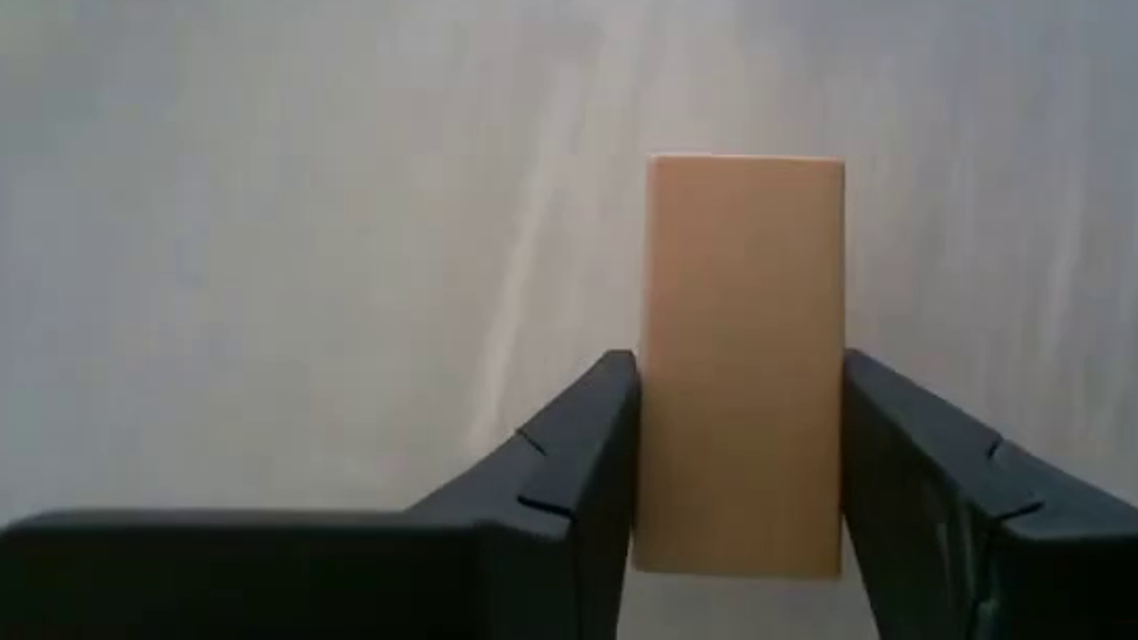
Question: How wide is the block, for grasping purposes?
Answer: 1.1in

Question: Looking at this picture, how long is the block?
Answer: 2.3in

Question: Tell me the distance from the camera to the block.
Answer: 4.0in

